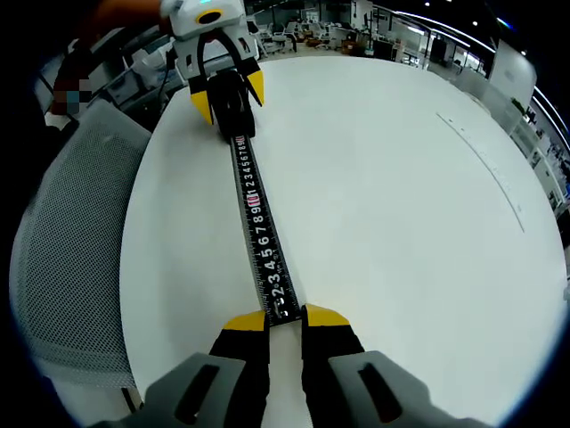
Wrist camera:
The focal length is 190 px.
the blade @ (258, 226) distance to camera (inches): 5.9
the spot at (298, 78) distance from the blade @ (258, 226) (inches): 14.6
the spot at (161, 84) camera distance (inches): 25.6
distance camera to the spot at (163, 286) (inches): 5.5
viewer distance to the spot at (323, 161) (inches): 7.6
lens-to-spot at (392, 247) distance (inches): 5.6
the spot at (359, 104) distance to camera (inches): 10.1
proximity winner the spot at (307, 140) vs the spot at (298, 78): spot at (307, 140)
